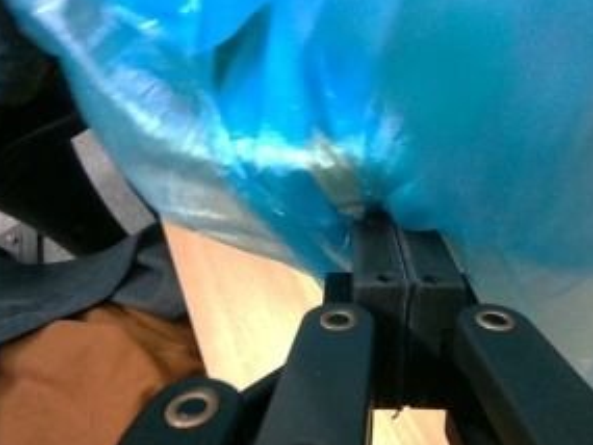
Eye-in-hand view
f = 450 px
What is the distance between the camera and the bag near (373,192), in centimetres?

9.9

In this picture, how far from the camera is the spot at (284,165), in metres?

0.099

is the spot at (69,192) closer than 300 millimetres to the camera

no

